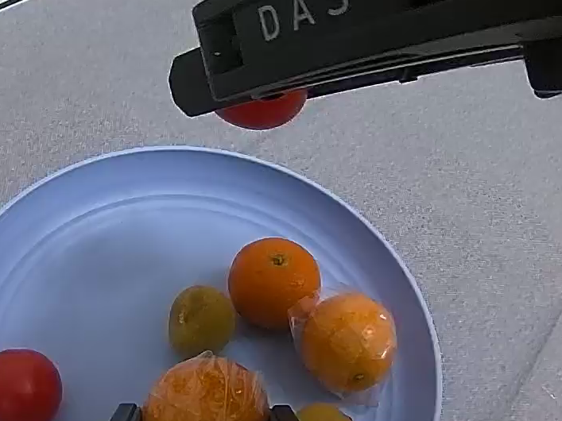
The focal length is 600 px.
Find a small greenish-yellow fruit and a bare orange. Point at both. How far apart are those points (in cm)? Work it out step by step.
Small greenish-yellow fruit: at (201, 319), depth ≈ 22.2 cm
Bare orange: at (274, 282), depth ≈ 23.0 cm
Gap in the image plane ≈ 3.1 cm
Depth gap = 23.0 − 22.2 = 0.8 cm
Total distance = √(gap in the image plane² + depth gap²) = √(3.1² + 0.8²) = 3.2 cm
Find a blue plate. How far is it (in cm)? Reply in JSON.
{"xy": [66, 254], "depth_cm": 25.1}
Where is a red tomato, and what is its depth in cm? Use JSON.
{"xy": [20, 391], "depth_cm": 19.5}
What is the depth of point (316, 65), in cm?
8.9
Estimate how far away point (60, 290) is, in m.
0.242
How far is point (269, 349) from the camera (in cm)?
24.1
